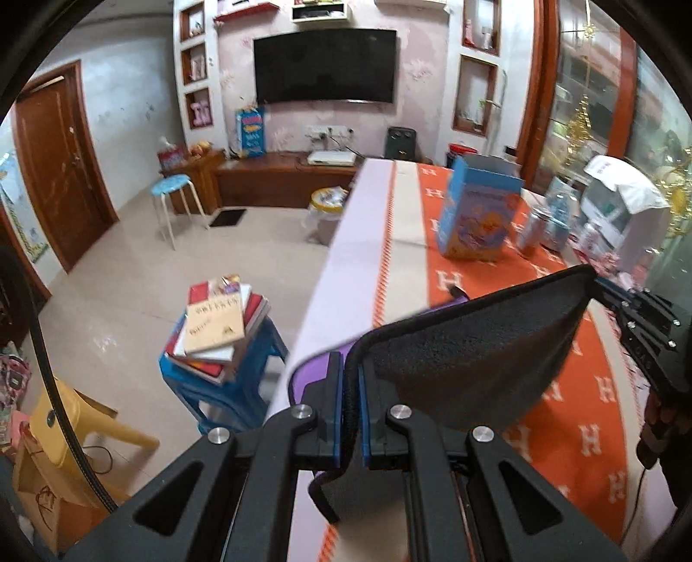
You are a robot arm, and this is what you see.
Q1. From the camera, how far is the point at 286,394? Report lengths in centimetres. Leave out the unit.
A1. 28.2

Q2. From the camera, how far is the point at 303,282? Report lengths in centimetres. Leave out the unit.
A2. 147.3

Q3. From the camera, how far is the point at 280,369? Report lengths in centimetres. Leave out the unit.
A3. 110.5

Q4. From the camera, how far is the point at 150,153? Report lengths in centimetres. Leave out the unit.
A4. 237.9

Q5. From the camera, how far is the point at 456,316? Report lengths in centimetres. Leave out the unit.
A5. 13.1

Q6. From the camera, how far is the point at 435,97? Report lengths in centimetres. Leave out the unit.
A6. 150.3

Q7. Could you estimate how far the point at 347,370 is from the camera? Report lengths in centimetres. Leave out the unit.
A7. 10.3

